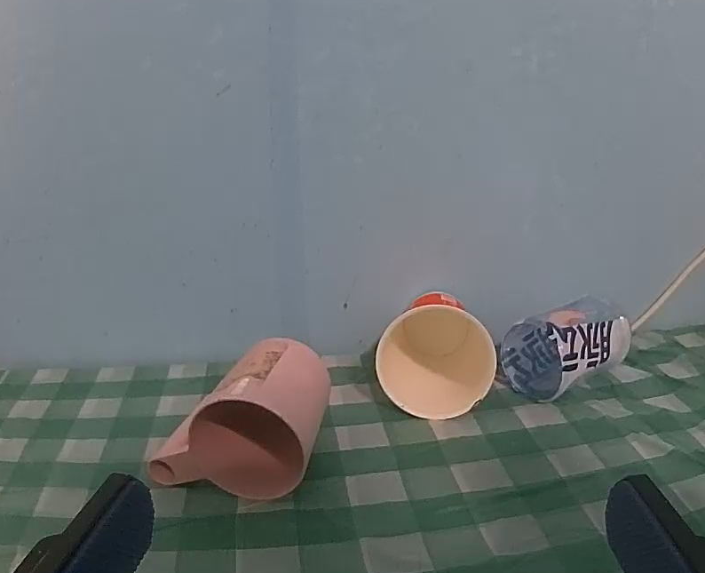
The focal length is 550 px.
The surface at 558,129 has a depth from the camera of 45.2 cm.
The straight-line distance between the blue wall seen at 292,30 and the surface at 635,134 is 32.7 cm.
The actual distance between the surface at 634,202 and the surface at 431,26 is close to 25.9 cm.
From the surface at 266,530 to the surface at 692,8 it is 58.5 cm.
The surface at 266,530 sits 29.5 cm from the camera.
The blue wall seen at 292,30 sits 40.6 cm from the camera.
In camera coordinates, the surface at 692,8 has a depth of 41.3 cm.
